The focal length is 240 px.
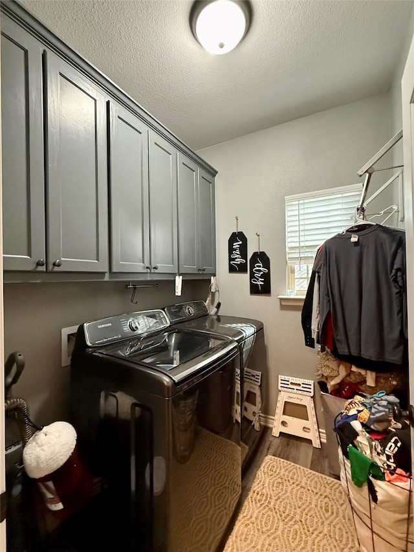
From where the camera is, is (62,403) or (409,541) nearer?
(409,541)

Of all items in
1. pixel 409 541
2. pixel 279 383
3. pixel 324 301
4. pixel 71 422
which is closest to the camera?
pixel 409 541

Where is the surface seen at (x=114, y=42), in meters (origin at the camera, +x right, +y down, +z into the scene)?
(-0.54, -1.37, 1.39)

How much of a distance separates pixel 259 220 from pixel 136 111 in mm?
1384

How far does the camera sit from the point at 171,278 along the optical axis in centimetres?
187

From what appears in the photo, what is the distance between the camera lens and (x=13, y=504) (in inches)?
38.9

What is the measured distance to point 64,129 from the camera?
3.64ft

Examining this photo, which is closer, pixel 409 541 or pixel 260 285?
pixel 409 541

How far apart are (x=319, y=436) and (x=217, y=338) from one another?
1.40 meters

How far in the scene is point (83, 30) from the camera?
132 cm

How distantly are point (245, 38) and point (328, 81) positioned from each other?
736 millimetres

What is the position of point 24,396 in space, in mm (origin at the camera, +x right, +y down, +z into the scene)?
(-965, 635, 1250)

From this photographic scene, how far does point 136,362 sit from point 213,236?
1.65 m

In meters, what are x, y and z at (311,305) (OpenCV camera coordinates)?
(0.80, 0.22, 1.81)

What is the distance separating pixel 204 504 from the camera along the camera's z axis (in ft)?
3.74

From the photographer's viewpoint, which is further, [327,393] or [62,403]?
[327,393]

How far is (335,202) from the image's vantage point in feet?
6.64

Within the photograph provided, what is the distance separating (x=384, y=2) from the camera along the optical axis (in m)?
1.22

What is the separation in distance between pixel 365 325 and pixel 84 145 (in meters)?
1.89

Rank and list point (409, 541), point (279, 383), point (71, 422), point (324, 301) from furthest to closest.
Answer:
1. point (279, 383)
2. point (324, 301)
3. point (71, 422)
4. point (409, 541)

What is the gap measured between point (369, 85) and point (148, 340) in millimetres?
2420

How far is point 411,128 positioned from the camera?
2.52 feet

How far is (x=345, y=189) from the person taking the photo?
6.48 ft
